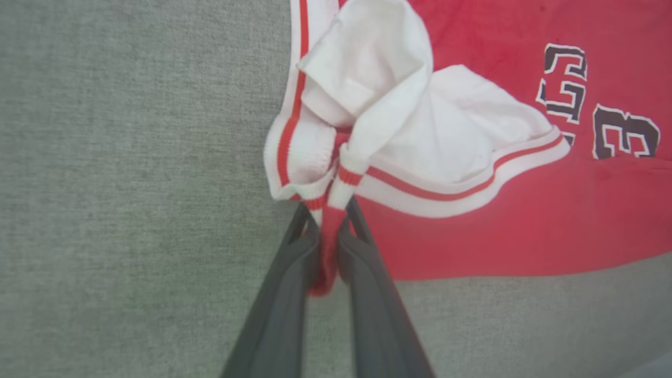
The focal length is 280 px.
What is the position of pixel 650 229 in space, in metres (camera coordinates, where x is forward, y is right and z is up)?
(0.198, 0.234, -0.031)

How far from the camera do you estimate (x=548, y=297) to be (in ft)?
0.591

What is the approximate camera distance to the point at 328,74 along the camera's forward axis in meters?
0.105

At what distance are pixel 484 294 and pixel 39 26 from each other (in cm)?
25.1

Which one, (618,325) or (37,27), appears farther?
(618,325)

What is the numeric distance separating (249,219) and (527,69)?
0.611 ft

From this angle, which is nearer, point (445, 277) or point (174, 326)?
point (174, 326)

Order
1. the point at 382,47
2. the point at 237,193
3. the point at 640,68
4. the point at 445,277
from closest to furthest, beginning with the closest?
the point at 382,47 < the point at 237,193 < the point at 445,277 < the point at 640,68

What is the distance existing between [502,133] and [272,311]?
15.0cm

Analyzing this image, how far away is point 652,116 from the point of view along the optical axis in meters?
0.206

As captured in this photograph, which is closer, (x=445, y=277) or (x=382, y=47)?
(x=382, y=47)

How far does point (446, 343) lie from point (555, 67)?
0.187m

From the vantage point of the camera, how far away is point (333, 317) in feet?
0.454

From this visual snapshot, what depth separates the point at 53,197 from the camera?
4.18 inches

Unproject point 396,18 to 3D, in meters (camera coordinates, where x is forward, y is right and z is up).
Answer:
(0.096, 0.021, 0.059)

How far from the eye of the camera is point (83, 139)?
0.109 meters

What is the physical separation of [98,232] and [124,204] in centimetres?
1.4

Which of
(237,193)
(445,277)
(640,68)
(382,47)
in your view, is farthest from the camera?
(640,68)

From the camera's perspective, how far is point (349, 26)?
0.332 ft

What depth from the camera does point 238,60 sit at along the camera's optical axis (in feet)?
0.414

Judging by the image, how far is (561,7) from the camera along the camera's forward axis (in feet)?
0.601

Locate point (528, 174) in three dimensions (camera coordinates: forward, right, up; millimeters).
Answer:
(168, 116, 9)

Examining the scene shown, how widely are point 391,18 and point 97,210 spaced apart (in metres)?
0.133
